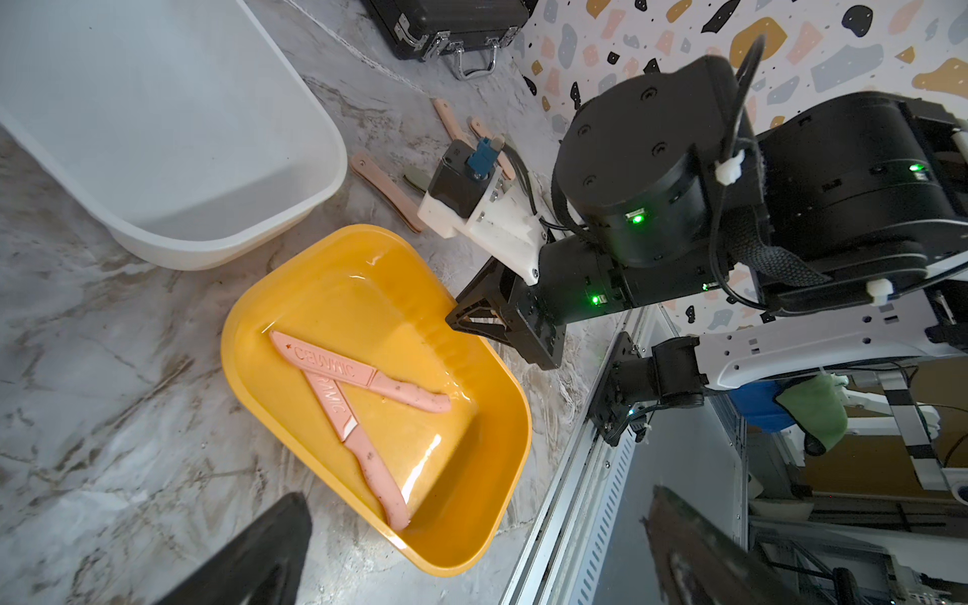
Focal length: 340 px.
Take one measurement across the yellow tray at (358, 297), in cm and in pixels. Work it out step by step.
Real size ≈ 24.0 cm
Edge pixels: (273, 271), (507, 505)
Size in the image = √((507 - 273)² + (505 - 271)²) = 331 px
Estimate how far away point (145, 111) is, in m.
0.245
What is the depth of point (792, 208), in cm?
16.6
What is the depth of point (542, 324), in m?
0.238
